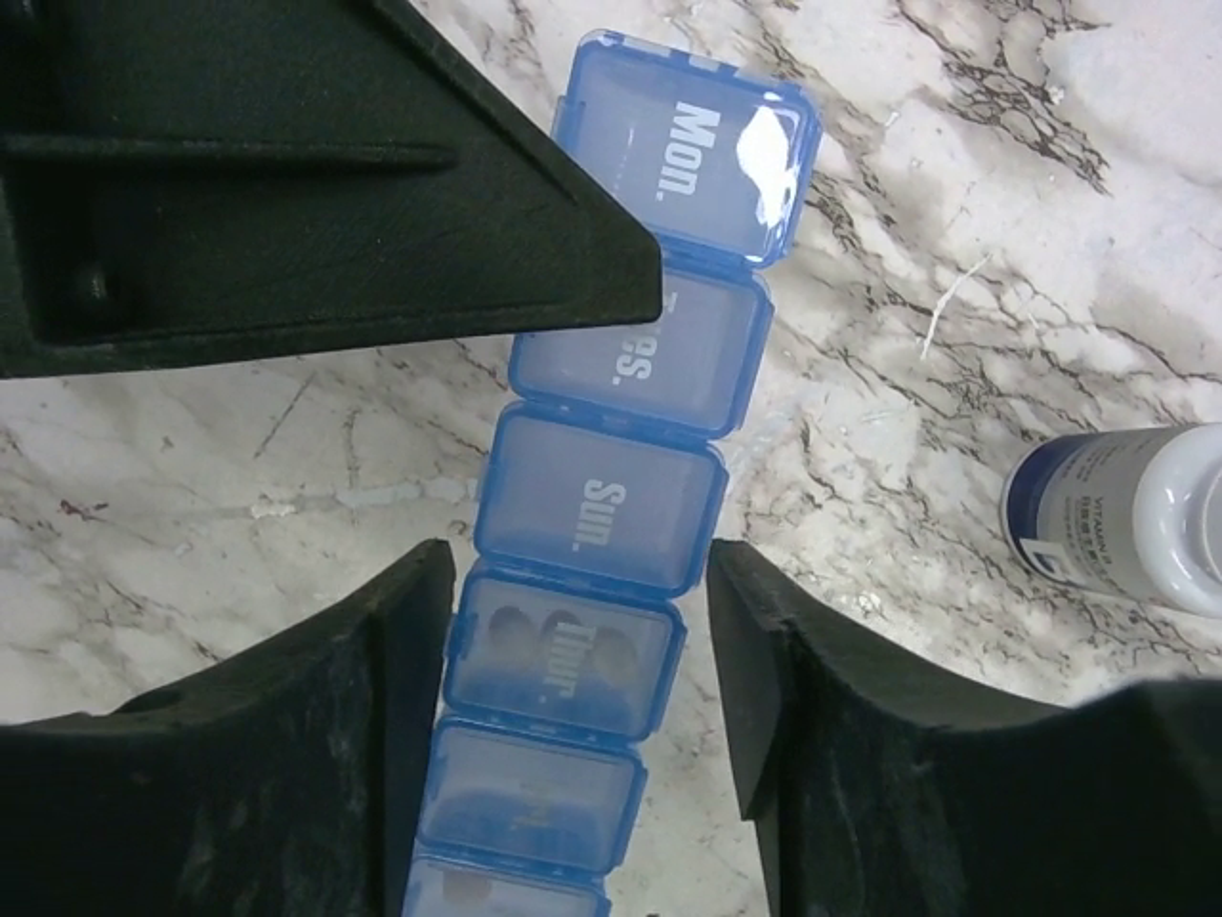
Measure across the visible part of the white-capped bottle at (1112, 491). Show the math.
True size ≈ 4.6 cm
Edges: (1112, 432), (1112, 595)
Apparent size = 595 - 432 = 163 px
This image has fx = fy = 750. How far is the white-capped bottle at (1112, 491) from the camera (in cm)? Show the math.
Depth = focal length × true size / apparent size = 750 × 4.6 / 163 = 21.2 cm
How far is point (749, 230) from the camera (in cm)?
11.7
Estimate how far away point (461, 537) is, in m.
0.238
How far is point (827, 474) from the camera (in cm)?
24.7
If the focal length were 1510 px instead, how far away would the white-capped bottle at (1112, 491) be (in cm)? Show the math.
Depth = focal length × true size / apparent size = 1510 × 4.6 / 163 = 42.6 cm
